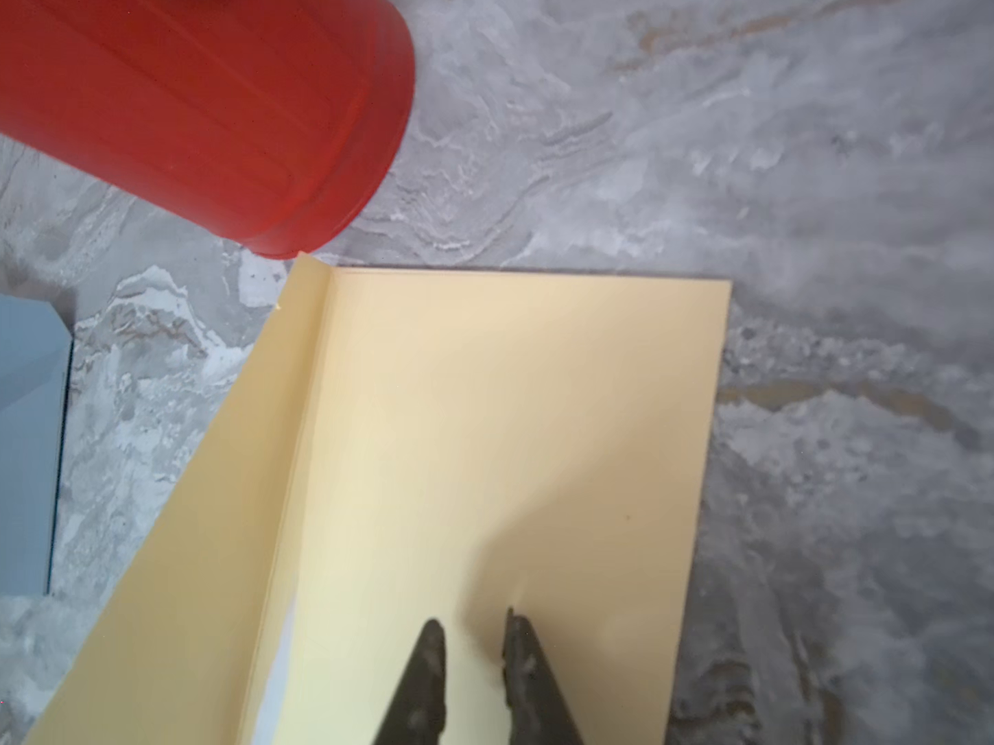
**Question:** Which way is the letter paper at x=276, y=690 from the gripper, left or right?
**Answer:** left

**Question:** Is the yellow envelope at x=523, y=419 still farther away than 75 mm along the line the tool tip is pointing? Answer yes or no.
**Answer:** No

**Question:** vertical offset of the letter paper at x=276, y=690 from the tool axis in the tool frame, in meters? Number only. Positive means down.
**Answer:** 0.042

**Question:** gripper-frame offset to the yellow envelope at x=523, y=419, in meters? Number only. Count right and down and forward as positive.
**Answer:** [0.009, -0.032, 0.032]

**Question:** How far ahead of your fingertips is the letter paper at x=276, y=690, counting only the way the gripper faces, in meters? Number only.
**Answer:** 0.017

